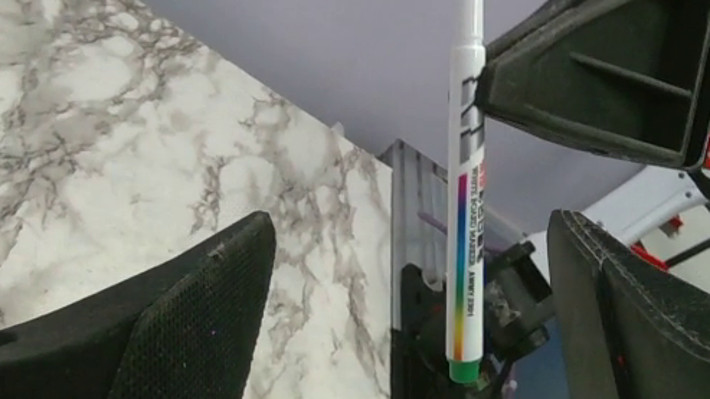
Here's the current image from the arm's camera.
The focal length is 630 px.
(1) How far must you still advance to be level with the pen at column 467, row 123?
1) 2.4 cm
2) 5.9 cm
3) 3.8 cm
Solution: 3)
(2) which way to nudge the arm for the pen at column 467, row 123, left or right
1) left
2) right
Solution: 2)
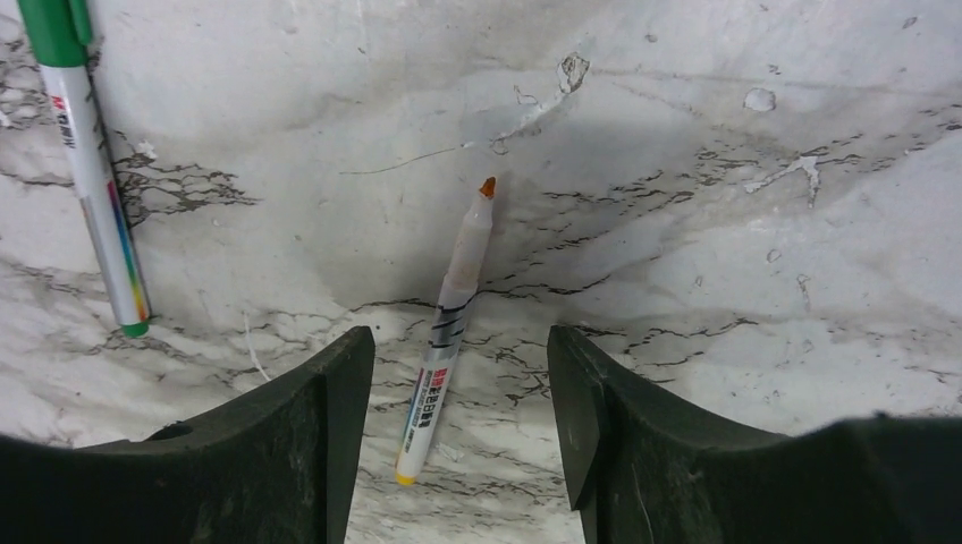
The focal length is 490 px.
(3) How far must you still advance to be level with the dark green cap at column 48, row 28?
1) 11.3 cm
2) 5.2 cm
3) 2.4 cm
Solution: 2)
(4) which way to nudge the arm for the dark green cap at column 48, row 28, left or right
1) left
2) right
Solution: 1)
